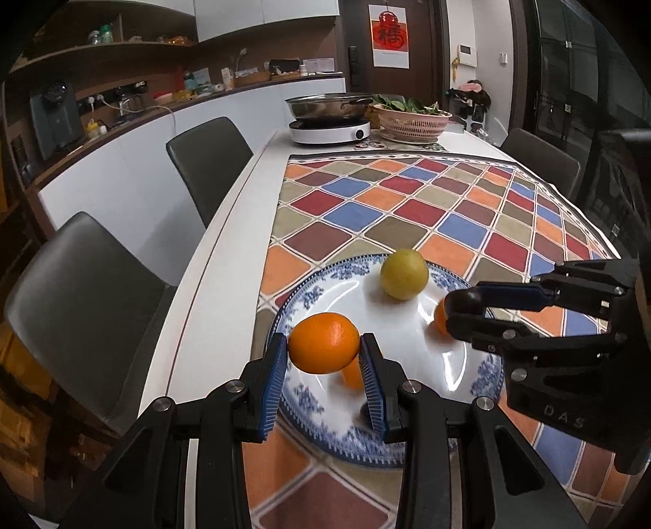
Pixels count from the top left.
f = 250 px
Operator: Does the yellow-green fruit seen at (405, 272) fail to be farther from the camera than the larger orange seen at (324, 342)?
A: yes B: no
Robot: B
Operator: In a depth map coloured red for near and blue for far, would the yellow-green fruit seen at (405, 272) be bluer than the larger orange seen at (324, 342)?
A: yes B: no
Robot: A
